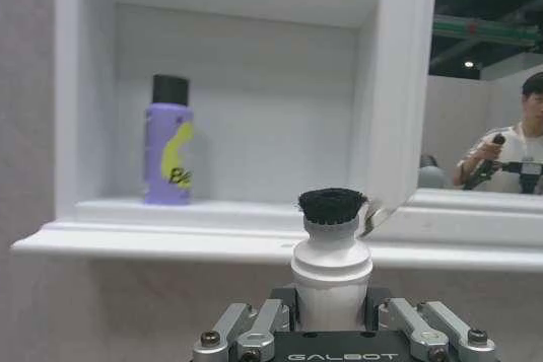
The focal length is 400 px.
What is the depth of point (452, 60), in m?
0.406
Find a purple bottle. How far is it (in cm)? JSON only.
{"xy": [168, 126], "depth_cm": 36.8}
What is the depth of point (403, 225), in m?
0.375
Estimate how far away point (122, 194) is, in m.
0.431
